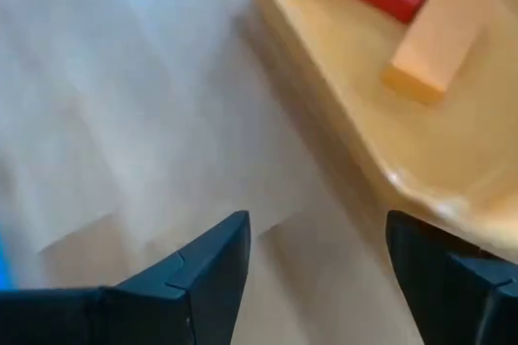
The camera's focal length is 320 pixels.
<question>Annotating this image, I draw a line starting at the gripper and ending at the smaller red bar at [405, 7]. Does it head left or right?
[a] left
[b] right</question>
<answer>[b]</answer>
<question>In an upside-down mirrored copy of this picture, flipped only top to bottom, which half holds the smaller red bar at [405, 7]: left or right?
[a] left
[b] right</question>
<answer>[b]</answer>
